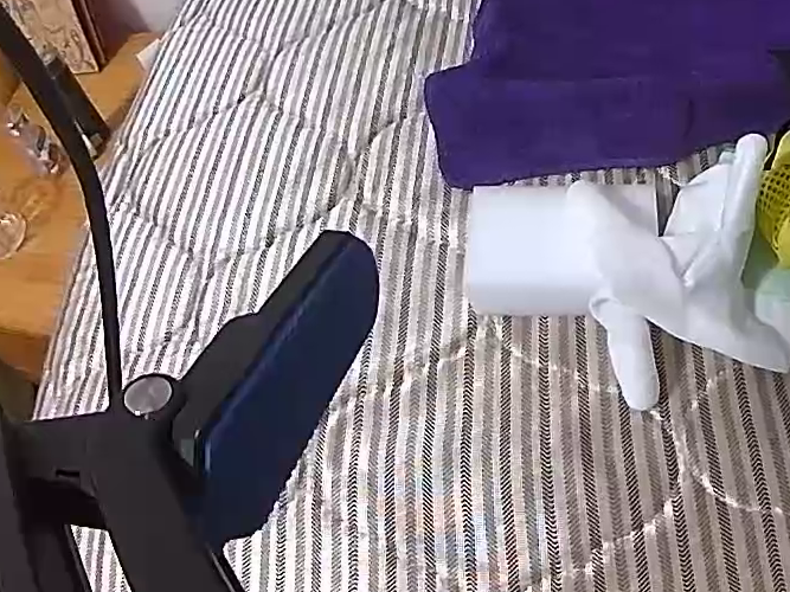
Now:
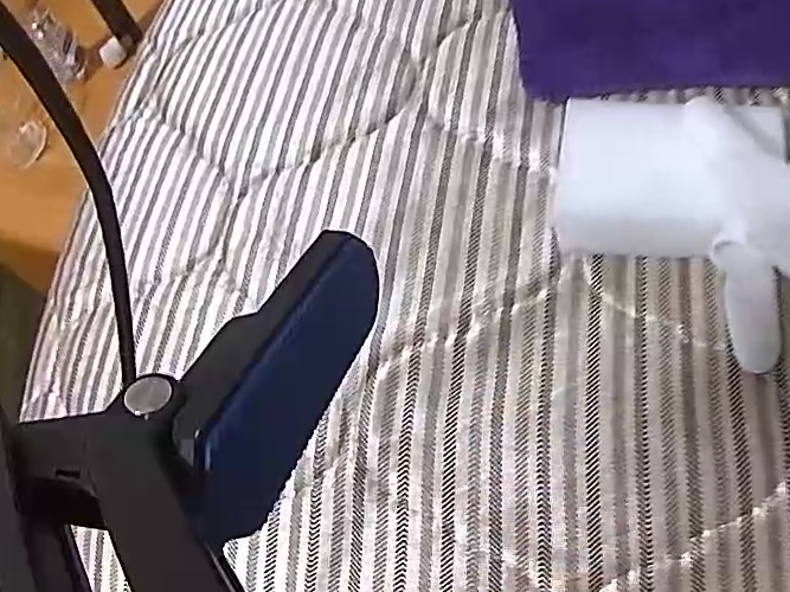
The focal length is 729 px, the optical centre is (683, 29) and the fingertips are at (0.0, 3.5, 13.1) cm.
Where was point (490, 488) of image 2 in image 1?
[424, 512]
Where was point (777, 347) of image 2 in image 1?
[658, 388]
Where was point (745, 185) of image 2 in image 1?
[617, 253]
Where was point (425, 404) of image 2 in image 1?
[368, 445]
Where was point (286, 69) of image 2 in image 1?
[242, 165]
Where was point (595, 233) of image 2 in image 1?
[496, 298]
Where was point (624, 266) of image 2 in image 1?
[530, 325]
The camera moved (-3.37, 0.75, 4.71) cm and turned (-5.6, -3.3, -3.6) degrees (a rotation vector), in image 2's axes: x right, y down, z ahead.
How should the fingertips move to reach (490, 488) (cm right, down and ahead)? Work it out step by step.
Match in image 1: (424, 512)
Lens distortion: too large to triangulate
Depth ~ 19.6 cm
Right of the camera ~ -6.2 cm
Down from the camera ~ 14.9 cm
From the fingertips = (right, down, depth) - fingertips = (-6.2, 14.9, 19.6) - (0.0, 3.5, 13.1) = (-6.2, 11.4, 6.5) cm
Between the fingers? no
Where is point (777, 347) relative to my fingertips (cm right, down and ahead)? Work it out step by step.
Match in image 1: (658, 388)
Lens distortion: too large to triangulate
Depth ~ 22.4 cm
Right of the camera ~ 3.1 cm
Down from the camera ~ 10.6 cm
From the fingertips = (right, down, depth) - fingertips = (3.1, 10.6, 22.4) - (0.0, 3.5, 13.1) = (3.1, 7.1, 9.3) cm
Between the fingers? no
